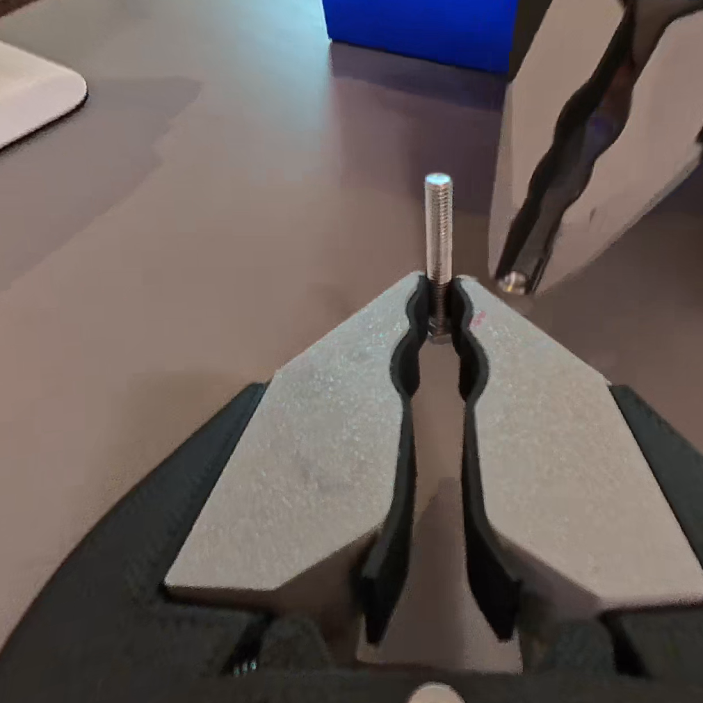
In this picture, how far from the camera is the spot at pixel (412, 201)? Approx. 27.0 cm
From the camera's point of view, is the spot at pixel (105, 612) or the spot at pixel (69, 199) farther away? The spot at pixel (69, 199)
Does the spot at pixel (443, 361) lie beyond 48 cm of the camera? Nope
